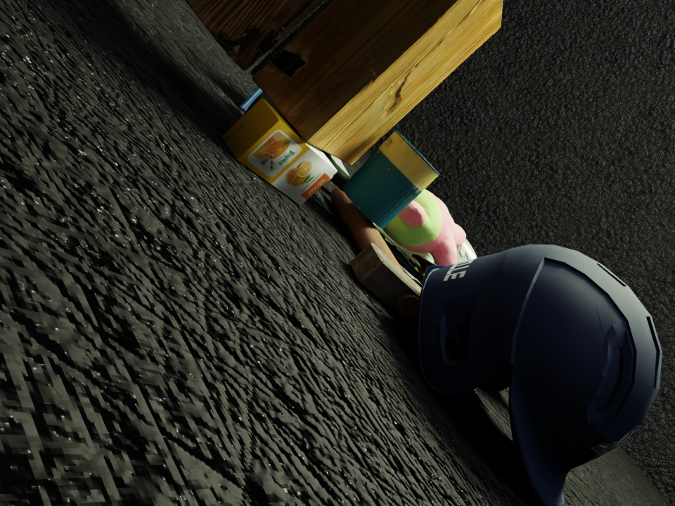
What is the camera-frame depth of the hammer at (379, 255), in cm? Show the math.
Edge pixels: (331, 200), (418, 312)
Real size parallel to the image plane ≈ 18.6 cm
Apparent size = √((418 - 331)² + (312 - 200)²) = 142 px
Focal length ≈ 650 px
Distance from the camera = focal length · real size / apparent size = 650 · 18.6 / 142 = 85.1 cm
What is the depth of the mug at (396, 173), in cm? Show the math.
Edge pixels: (359, 210), (419, 152)
Real size parallel to the image plane ≈ 11.2 cm
Apparent size = √((419 - 359)² + (210 - 152)²) = 83 px
Distance from the camera = focal length · real size / apparent size = 650 · 11.2 / 83 = 87.7 cm
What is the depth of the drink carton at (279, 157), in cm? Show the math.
Edge pixels: (240, 118), (317, 190)
Real size parallel to the image plane ≈ 11.4 cm
Apparent size = √((317 - 240)² + (190 - 118)²) = 105 px
Distance from the camera = focal length · real size / apparent size = 650 · 11.4 / 105 = 70.6 cm
